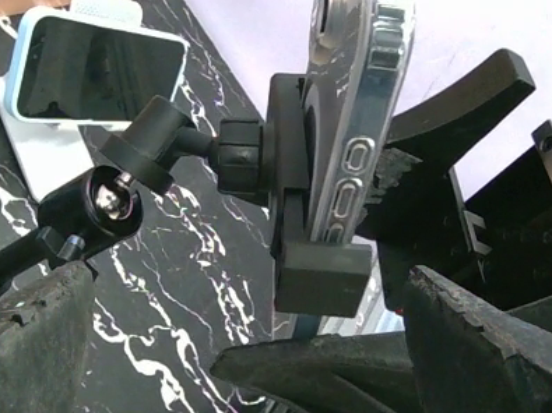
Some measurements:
[request] is the phone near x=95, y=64 more than 20 centimeters across
(Y/N)
[reply] N
[request] Horizontal centring check: should the phone move left or right, with the camera held still?
[reply] Right
